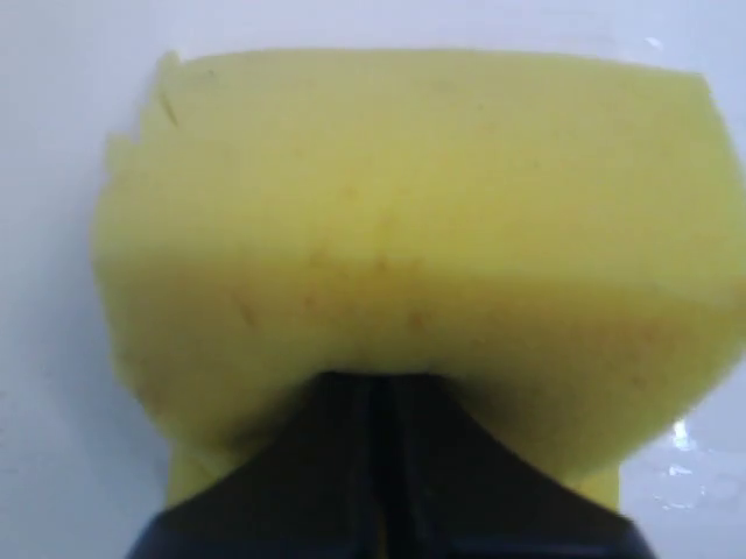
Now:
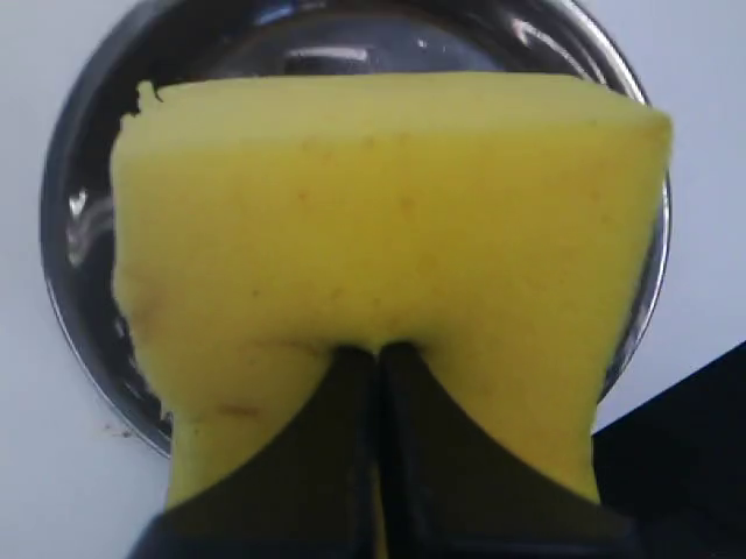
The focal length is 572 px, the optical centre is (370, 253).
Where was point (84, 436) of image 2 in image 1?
out of view
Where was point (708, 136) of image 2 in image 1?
out of view
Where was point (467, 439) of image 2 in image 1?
on the gripper
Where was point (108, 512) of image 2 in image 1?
out of view
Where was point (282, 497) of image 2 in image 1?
on the gripper
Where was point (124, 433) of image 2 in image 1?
out of view
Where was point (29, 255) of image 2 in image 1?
out of view
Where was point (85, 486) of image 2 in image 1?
out of view
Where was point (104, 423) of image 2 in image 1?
out of view
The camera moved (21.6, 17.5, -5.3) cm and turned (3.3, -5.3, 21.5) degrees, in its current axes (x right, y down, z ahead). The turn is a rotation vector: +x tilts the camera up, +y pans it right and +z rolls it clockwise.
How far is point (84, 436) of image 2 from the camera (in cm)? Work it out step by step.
Same point in image 1: out of view, so can't triangulate
Estimated depth ~ 26.8 cm
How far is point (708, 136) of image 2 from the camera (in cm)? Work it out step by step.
Same point in image 1: out of view, so can't triangulate
Estimated depth ~ 23.9 cm
